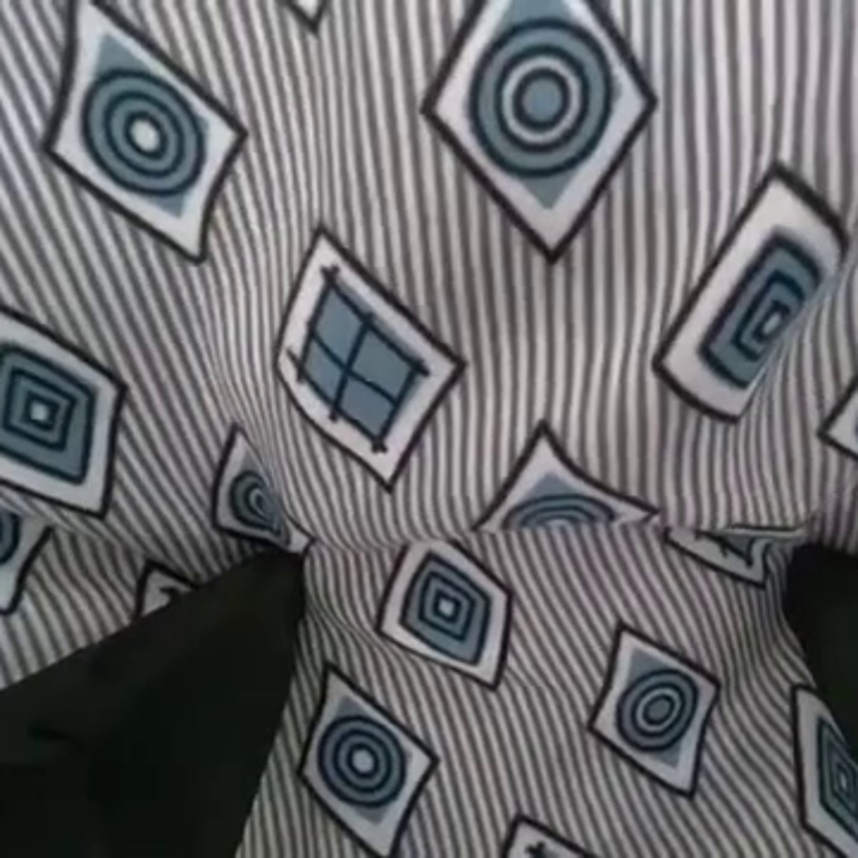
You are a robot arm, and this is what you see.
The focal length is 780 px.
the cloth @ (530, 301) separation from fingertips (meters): 0.045
